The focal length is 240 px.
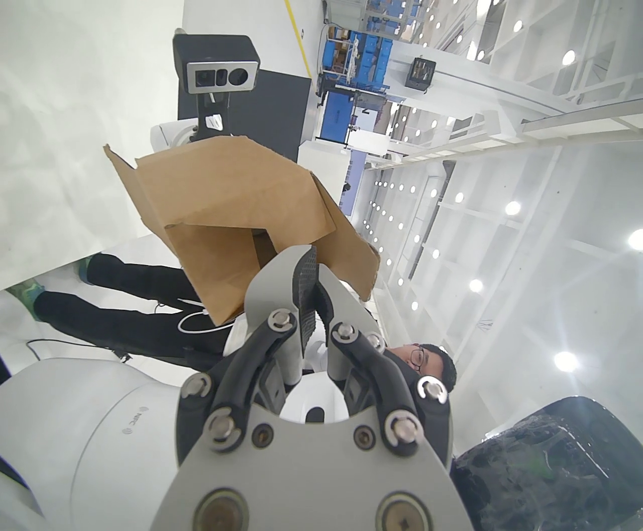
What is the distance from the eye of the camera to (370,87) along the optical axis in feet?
18.02

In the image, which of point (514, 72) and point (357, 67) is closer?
point (514, 72)

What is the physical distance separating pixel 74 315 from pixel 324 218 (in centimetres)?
118.0

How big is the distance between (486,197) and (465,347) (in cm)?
326.7

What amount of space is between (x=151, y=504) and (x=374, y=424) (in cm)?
32.3

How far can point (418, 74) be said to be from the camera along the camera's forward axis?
5060 millimetres

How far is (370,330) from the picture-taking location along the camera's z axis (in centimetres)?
9.2

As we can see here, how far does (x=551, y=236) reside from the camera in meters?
3.68

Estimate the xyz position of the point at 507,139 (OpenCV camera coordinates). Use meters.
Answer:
(4.202, -2.815, 4.919)

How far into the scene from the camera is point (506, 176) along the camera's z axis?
4.80 m

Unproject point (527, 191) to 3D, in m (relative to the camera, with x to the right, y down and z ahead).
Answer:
(4.110, -1.484, 4.388)

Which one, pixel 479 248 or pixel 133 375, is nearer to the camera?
pixel 133 375

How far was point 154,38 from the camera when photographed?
17.49 inches

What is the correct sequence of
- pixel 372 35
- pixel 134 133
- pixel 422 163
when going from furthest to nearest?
pixel 422 163, pixel 372 35, pixel 134 133

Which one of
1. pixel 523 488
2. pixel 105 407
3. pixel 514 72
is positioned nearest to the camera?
pixel 523 488

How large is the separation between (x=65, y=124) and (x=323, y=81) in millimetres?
6783

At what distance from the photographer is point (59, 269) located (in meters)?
1.02

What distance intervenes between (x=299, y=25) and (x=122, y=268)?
4.21 m

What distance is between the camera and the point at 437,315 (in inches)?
216.32

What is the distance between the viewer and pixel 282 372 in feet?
0.29

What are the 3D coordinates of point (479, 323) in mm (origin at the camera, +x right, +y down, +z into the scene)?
(3019, 993, 4268)

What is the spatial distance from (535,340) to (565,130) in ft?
12.98

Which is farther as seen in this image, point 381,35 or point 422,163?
point 422,163
